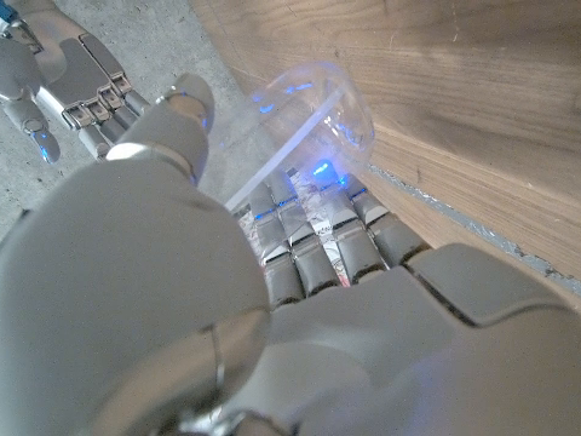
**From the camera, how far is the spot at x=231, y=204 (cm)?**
14.2 cm

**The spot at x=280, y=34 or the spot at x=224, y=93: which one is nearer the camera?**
The spot at x=280, y=34

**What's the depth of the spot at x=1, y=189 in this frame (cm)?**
80.3 cm

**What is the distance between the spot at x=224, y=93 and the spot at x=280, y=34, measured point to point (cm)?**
58.8 cm

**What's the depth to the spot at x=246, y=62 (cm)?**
64.2 cm

